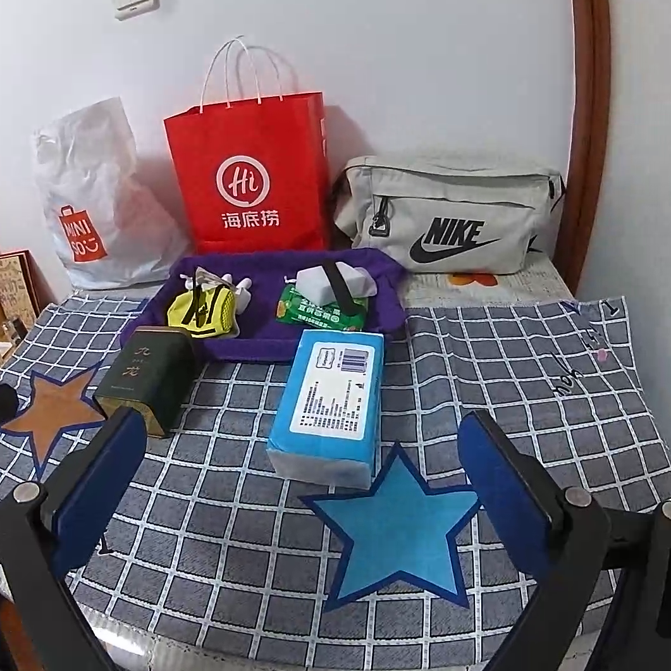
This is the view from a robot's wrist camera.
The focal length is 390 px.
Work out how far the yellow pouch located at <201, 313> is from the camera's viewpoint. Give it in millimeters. 518
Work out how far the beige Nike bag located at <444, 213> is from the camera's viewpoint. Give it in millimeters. 547
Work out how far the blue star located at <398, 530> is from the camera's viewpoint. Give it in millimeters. 286
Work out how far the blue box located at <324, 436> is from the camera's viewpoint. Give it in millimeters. 318
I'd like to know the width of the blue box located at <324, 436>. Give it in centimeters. 9.1
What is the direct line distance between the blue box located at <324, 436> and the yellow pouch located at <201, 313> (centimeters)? 27.2
